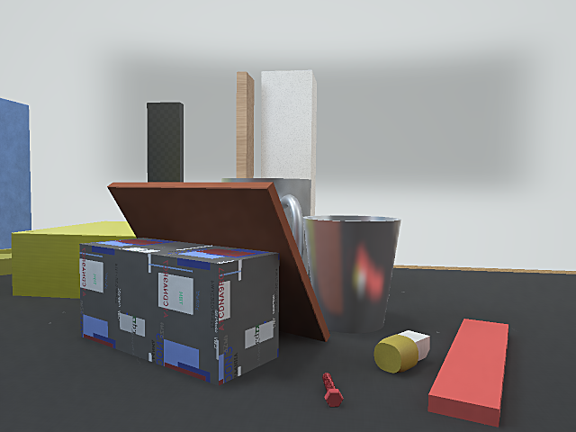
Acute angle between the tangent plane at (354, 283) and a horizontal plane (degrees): 82°
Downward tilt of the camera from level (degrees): 3°
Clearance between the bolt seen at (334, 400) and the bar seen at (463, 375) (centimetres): 4 centimetres
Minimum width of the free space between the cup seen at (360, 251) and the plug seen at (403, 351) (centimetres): 5 centimetres
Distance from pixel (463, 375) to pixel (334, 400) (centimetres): 7 centimetres
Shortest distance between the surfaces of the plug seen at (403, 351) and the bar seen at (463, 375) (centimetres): 1 centimetre
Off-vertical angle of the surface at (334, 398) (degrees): 1°
